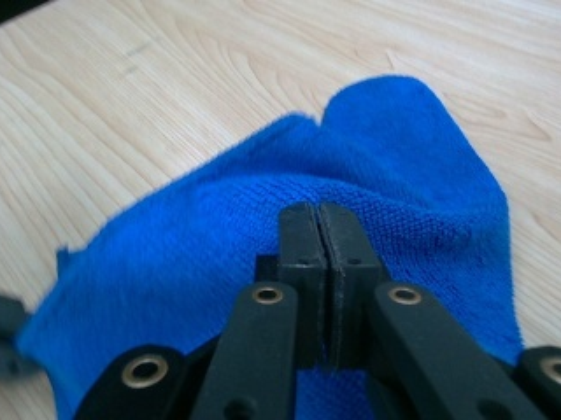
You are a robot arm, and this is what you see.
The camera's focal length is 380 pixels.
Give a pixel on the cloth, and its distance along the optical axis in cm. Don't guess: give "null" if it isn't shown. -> 402,175, 19 cm
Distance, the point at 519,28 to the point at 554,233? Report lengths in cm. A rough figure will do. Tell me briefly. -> Roughly 16 cm in a straight line.
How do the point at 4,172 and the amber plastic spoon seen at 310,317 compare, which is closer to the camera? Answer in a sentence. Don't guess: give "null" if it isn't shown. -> null
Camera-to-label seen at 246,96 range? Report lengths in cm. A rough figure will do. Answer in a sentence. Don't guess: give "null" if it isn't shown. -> null
